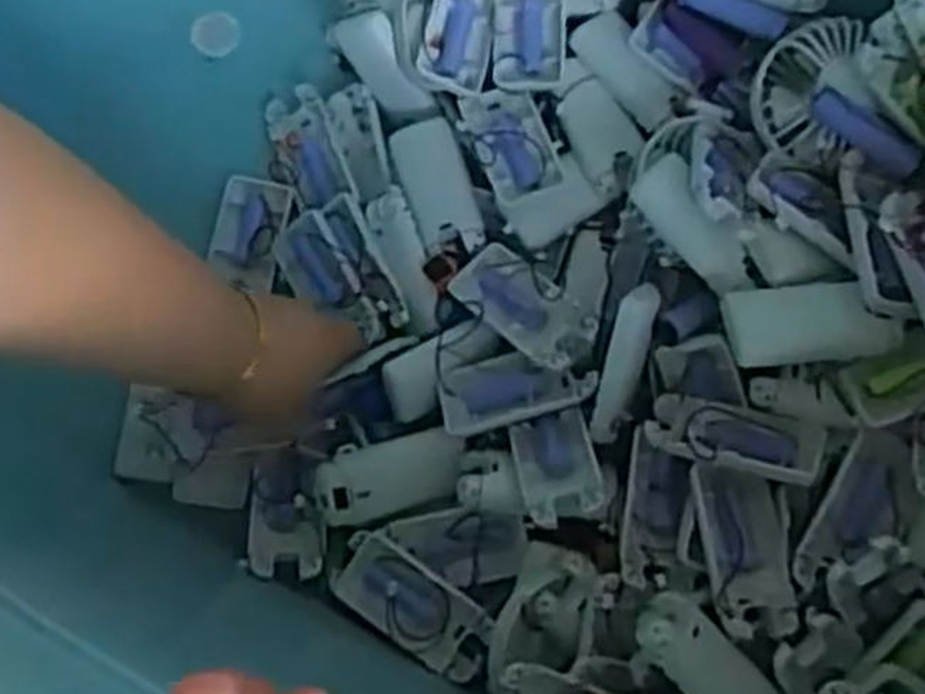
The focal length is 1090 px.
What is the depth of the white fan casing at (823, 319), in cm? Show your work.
Endpoints: (727, 338), (903, 324)
Actual size ≈ 9.4 cm
Size in the image = sqrt((903 - 727)^2 + (338 - 324)^2) = 177 px
Distance from the camera = focal length * actual size / size in the image = 1090 * 9.4 / 177 = 57.9 cm
